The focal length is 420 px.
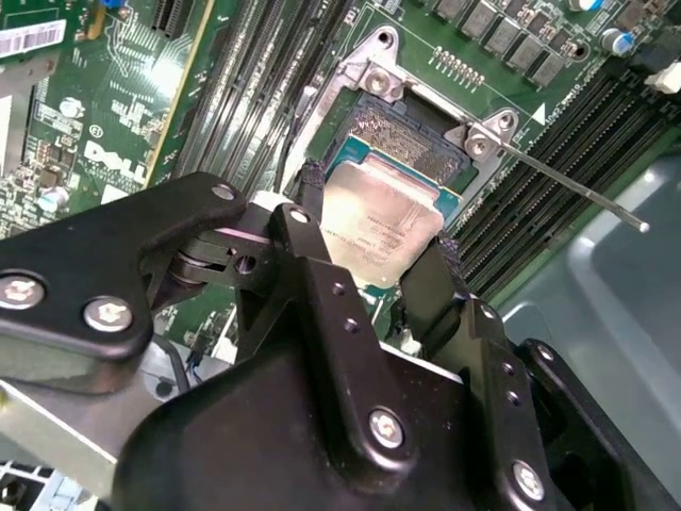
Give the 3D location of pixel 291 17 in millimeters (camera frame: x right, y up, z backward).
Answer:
(-16, 80, -143)

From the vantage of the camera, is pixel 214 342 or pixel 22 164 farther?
pixel 214 342

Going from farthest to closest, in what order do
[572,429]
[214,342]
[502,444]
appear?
[214,342]
[572,429]
[502,444]

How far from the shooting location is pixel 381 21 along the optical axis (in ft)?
0.473

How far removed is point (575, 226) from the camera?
0.186 m

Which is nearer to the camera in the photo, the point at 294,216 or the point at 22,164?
the point at 294,216

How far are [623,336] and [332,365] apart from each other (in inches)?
5.31

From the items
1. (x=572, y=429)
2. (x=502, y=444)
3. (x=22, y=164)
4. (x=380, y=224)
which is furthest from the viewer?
(x=22, y=164)

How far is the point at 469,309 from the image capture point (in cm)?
12.1

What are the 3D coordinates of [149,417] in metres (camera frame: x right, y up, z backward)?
(-0.026, -0.023, -0.058)

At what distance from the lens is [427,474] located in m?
0.067

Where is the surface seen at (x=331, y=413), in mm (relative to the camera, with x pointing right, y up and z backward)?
(-1, -24, -64)

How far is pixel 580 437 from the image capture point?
0.299ft

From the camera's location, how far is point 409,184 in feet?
0.463

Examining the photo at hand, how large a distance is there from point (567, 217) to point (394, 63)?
99mm

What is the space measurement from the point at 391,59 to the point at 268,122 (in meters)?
0.051

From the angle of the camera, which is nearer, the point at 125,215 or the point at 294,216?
the point at 125,215

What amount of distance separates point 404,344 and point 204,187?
0.460ft

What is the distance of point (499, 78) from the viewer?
15.4cm

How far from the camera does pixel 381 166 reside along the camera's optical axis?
139mm

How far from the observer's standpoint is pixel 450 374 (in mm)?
94

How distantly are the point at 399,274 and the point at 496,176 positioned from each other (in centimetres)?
6.1
